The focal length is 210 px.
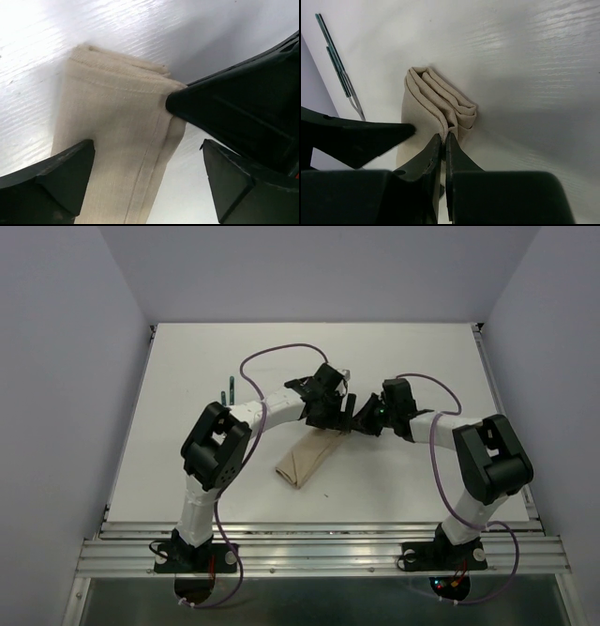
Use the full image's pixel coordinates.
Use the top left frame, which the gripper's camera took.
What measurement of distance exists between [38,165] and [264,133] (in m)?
0.112

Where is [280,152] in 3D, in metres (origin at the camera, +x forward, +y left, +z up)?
(0.098, -0.065, -0.020)

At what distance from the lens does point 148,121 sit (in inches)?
6.17

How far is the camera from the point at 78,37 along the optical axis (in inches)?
5.81

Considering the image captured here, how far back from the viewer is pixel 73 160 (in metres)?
0.122

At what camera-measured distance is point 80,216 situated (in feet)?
0.579

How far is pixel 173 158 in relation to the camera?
0.687 feet

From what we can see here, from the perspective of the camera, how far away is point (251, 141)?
0.361 ft

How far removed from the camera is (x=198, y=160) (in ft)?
0.722

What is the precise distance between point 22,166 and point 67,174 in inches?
3.04

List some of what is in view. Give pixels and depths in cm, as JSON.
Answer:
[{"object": "cloth", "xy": [117, 149], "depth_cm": 16.4}]

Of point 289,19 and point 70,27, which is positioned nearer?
point 70,27

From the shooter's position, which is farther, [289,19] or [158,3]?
[289,19]

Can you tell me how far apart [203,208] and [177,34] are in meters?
0.202

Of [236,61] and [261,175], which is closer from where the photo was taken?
[261,175]

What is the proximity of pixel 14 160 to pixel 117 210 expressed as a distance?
0.094m

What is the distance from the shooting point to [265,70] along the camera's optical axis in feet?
0.315

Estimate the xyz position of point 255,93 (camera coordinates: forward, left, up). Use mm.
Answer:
(102, -54, 10)
